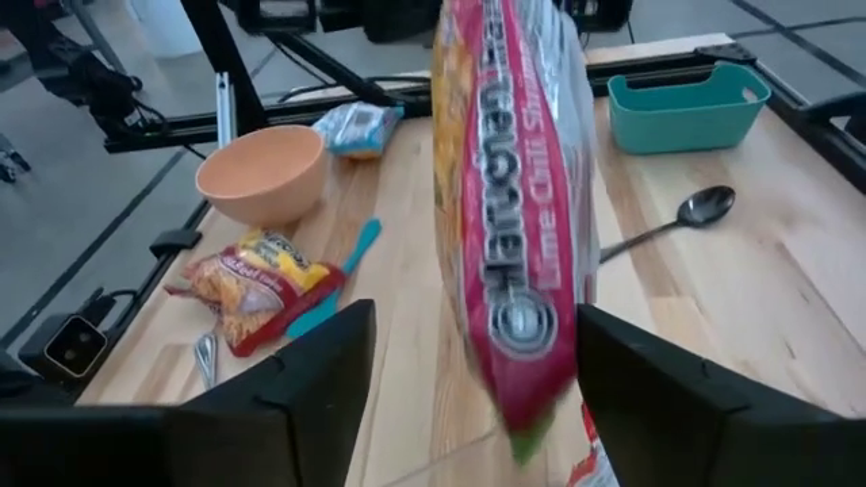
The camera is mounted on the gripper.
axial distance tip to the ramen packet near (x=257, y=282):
0.258 m
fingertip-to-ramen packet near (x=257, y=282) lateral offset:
left: 0.167 m
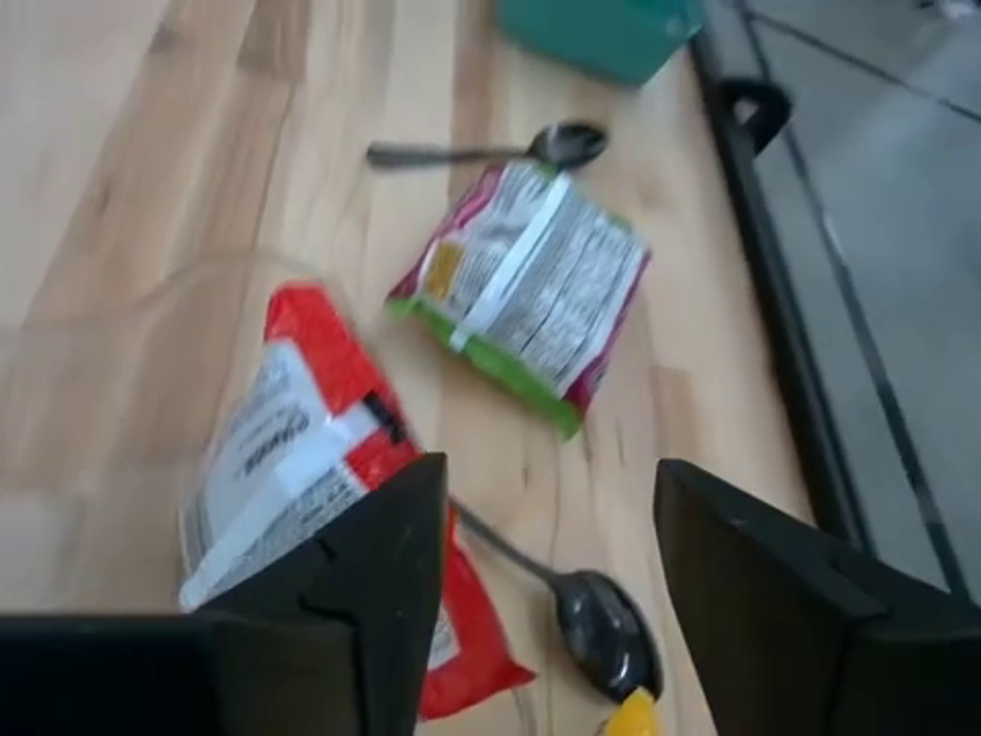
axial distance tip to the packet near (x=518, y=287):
0.212 m
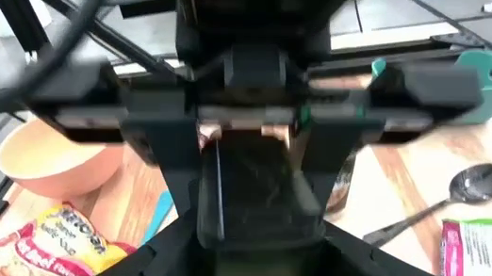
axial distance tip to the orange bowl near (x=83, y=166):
0.215 m
